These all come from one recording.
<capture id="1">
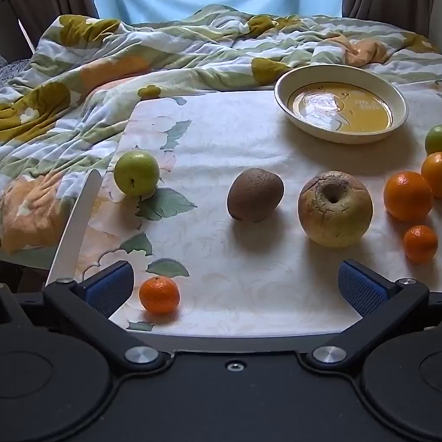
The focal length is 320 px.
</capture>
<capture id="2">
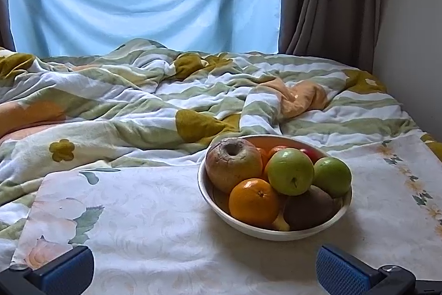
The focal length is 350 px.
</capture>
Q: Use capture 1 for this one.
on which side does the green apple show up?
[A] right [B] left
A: B
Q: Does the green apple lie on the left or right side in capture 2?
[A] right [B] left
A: A
